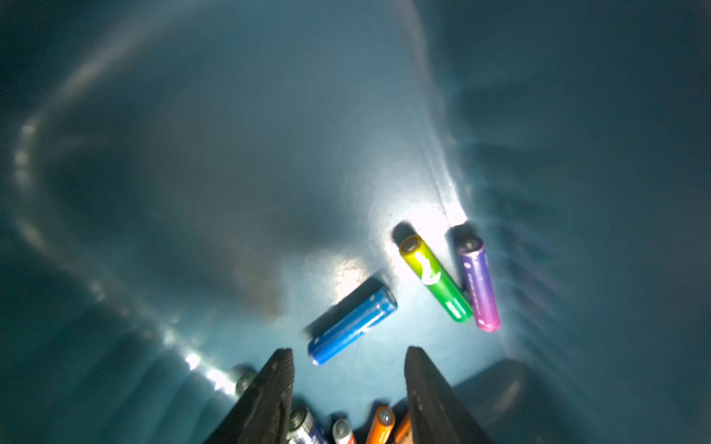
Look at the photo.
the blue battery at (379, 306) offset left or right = Right 1.1 centimeters.
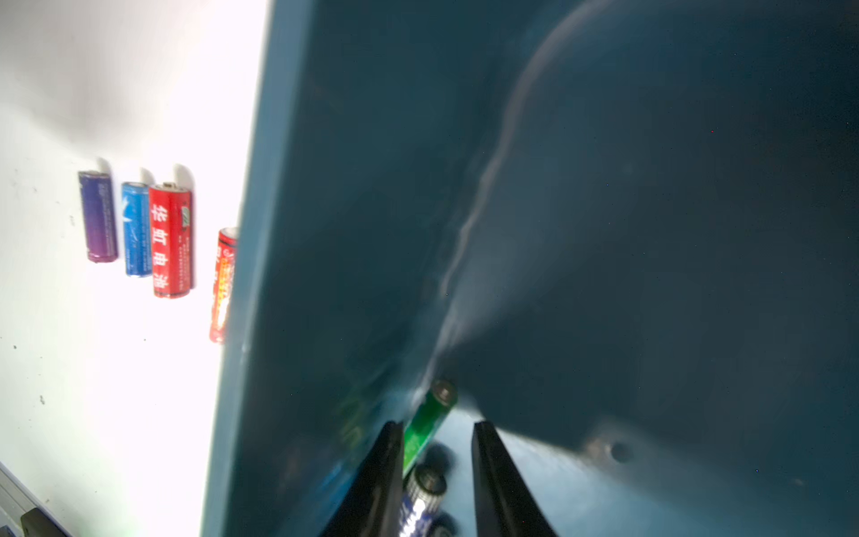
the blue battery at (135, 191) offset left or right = Left 13.3 centimeters.
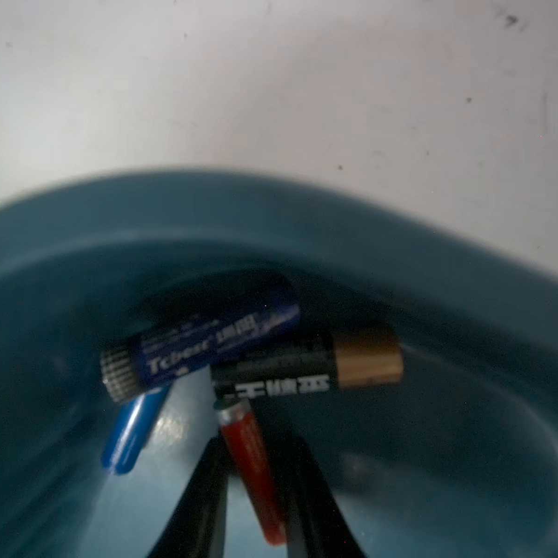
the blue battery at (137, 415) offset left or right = Left 3.1 centimeters.
